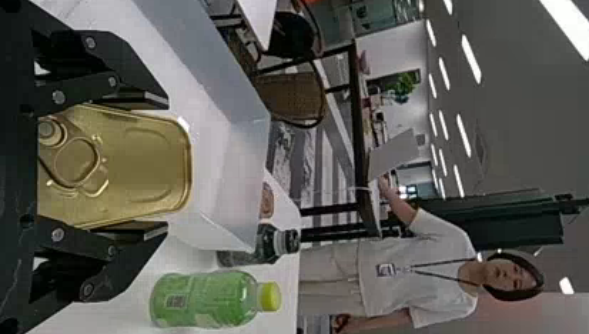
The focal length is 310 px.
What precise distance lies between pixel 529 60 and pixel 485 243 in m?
3.340

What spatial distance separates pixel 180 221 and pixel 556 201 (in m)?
2.016

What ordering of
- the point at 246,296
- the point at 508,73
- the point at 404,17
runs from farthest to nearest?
the point at 404,17, the point at 508,73, the point at 246,296

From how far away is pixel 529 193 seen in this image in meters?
1.798

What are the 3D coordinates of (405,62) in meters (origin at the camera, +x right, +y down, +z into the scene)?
(3.376, -3.192, 9.306)

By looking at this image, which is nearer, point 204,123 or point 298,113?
point 204,123

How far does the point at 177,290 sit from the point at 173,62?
33.4 centimetres

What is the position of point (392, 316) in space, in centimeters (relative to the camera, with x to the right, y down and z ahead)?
(49.2, 74.7, 153.3)

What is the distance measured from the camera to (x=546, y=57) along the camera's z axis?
3.468 meters

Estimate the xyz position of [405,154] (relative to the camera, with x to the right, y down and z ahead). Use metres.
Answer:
(0.488, -0.053, 1.352)

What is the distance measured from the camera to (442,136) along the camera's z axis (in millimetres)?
9154

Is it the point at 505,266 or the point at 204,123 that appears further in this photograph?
the point at 505,266

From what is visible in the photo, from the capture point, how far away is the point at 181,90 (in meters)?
0.487

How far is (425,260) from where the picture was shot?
151.2cm

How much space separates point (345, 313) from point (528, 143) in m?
4.146

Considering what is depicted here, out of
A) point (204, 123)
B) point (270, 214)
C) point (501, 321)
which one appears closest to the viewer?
point (204, 123)

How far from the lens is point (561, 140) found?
3436mm

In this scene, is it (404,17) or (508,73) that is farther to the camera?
(404,17)

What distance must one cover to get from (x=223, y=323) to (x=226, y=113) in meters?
0.371

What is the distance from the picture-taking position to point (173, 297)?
0.358 meters

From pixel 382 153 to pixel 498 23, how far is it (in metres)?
4.582

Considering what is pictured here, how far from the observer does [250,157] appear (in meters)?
0.542

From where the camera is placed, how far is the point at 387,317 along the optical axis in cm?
154.1
